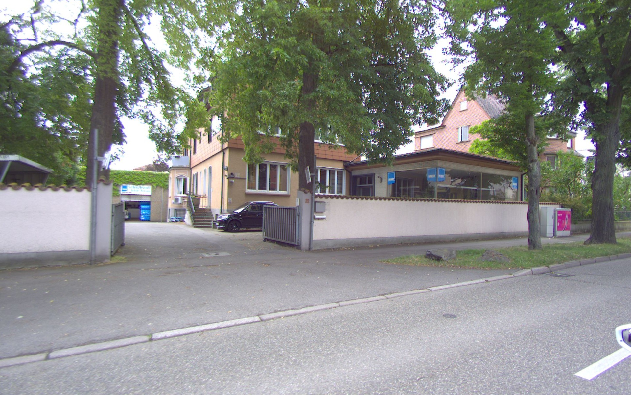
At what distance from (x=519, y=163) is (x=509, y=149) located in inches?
22.5

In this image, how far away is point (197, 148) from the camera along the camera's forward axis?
25.7 metres

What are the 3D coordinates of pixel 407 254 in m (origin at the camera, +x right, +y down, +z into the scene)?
(2.63, 1.54, 9.52)

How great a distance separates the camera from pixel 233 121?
11.7 meters

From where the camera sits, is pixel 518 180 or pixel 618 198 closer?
pixel 518 180

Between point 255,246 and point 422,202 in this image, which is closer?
point 255,246

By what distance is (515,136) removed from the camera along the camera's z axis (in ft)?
37.3

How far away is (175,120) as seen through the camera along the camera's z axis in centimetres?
1498

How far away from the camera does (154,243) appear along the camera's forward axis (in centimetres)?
1053

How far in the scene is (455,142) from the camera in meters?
32.5

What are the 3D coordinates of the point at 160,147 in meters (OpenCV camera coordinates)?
(-6.34, -2.03, 13.00)

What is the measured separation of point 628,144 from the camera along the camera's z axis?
19610 mm

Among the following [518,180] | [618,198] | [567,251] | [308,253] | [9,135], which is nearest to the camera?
[308,253]

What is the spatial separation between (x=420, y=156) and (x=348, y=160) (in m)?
5.49

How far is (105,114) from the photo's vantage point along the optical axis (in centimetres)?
881

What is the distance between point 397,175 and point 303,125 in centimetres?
1586

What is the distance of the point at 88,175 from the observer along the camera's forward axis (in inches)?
335

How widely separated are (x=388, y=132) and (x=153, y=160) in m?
49.2

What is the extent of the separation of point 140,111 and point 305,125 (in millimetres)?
6166

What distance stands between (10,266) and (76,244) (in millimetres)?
1172

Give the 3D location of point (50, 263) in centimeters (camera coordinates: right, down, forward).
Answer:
(-592, 135, 715)

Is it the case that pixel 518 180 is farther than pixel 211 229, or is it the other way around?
pixel 518 180

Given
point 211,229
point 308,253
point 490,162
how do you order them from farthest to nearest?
1. point 490,162
2. point 211,229
3. point 308,253
